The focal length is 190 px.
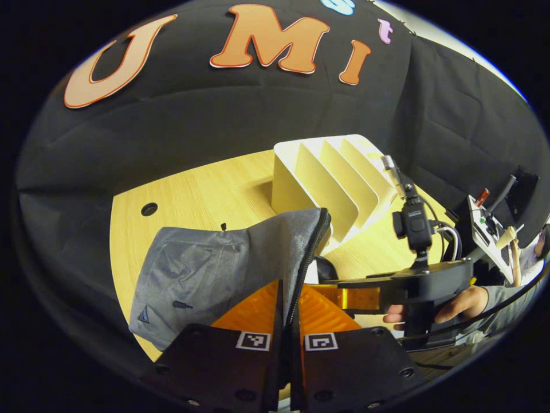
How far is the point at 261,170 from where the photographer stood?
62.6cm

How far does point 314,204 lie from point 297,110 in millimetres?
502

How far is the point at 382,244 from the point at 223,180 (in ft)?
1.76

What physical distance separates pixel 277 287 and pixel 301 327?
0.167ft

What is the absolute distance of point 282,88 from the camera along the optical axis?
0.51 metres

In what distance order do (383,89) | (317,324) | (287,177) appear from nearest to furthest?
(317,324) < (287,177) < (383,89)

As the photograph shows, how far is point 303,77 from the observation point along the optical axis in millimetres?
482

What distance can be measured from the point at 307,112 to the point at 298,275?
72.5 centimetres

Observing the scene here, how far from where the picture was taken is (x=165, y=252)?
32.1 centimetres

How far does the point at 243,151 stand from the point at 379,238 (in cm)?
58.4

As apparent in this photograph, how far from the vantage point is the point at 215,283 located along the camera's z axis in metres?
0.30

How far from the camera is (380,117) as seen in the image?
3.002 ft

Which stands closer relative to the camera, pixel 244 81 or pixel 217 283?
pixel 217 283

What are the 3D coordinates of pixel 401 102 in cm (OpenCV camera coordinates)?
(85.3, -81.9, 83.3)

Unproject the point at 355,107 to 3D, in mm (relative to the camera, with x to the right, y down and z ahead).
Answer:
(402, -580, 745)

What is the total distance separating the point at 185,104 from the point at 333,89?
57.3 centimetres

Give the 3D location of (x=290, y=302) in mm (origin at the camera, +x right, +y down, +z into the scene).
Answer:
(9, 67, 99)

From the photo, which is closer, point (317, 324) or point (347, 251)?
point (317, 324)

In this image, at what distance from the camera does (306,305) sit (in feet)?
0.32

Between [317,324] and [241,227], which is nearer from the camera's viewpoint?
[317,324]

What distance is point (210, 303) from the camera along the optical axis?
10.55 inches

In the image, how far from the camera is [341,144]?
0.50 meters

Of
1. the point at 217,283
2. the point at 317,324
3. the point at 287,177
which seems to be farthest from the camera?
the point at 287,177
